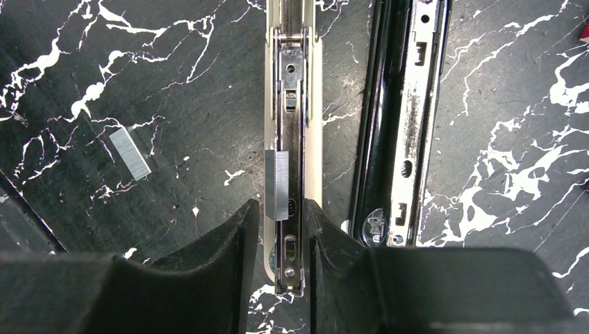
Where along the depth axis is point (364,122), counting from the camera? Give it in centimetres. 17.1 centimetres
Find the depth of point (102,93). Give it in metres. 0.186 metres
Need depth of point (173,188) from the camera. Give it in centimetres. 19.4 centimetres
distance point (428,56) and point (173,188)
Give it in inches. 6.5 inches
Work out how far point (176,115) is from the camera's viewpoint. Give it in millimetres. 185 millimetres
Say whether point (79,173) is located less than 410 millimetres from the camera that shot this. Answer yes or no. yes
